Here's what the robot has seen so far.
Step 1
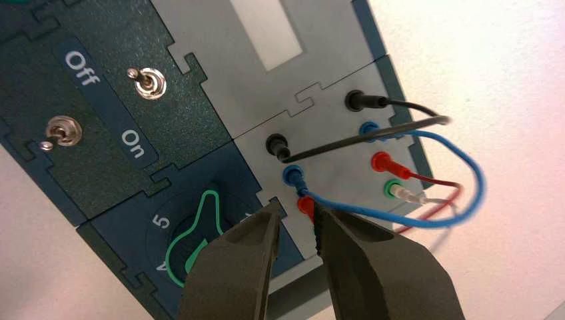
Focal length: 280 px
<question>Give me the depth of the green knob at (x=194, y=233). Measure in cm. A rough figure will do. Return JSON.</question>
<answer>{"estimate_cm": 16}</answer>
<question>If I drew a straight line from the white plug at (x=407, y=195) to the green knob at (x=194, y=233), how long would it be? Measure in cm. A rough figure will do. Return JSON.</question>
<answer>{"estimate_cm": 13}</answer>
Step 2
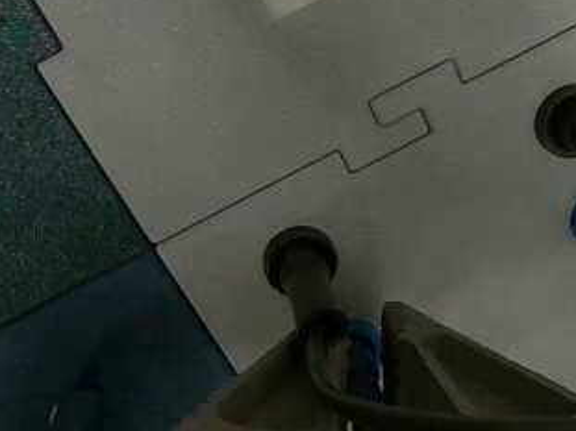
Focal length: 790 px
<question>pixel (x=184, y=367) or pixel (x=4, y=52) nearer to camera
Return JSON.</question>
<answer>{"estimate": "pixel (x=4, y=52)"}</answer>
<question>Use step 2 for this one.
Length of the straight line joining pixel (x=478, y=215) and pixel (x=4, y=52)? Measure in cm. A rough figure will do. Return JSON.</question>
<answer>{"estimate_cm": 9}</answer>
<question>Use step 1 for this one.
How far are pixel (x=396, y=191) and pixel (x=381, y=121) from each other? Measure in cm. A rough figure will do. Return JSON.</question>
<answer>{"estimate_cm": 5}</answer>
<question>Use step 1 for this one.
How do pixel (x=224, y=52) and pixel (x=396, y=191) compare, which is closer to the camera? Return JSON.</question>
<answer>{"estimate": "pixel (x=224, y=52)"}</answer>
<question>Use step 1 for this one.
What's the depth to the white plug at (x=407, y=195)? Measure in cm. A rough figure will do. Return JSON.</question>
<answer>{"estimate_cm": 18}</answer>
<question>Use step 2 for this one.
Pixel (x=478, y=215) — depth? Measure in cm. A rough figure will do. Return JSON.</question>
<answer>{"estimate_cm": 15}</answer>
